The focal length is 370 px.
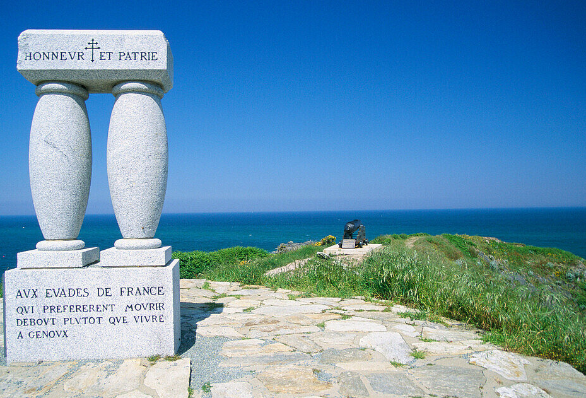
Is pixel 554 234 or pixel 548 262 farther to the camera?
pixel 554 234

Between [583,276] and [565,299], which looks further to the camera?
[583,276]

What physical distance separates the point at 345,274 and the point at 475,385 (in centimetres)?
397

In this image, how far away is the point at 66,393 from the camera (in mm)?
2682

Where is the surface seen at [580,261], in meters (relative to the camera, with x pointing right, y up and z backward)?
(14.23, -3.12, -19.49)

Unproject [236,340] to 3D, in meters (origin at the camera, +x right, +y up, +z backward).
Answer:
(-0.58, -1.46, -3.81)

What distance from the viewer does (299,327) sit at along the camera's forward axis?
14.1 ft

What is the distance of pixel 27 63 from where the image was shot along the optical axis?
10.8ft

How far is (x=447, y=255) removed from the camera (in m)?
16.0

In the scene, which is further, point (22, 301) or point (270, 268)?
point (270, 268)

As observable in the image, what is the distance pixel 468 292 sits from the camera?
189 inches

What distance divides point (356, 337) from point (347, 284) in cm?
256

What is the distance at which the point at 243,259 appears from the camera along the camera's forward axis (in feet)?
45.7

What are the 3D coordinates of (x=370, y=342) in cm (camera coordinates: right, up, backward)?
(77, -145, -382)

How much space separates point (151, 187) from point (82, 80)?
1.23 m

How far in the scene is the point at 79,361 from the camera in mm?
3259

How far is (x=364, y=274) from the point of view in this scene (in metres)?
6.51

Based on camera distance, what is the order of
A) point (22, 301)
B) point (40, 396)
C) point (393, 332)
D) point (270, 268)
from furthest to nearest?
point (270, 268), point (393, 332), point (22, 301), point (40, 396)

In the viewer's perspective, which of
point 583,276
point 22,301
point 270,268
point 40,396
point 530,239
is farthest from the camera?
point 530,239

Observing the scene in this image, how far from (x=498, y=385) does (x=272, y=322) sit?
7.83ft

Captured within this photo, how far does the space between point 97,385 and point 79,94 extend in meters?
2.59

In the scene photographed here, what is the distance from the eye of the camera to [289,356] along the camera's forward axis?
3.44m

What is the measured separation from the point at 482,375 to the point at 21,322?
394cm
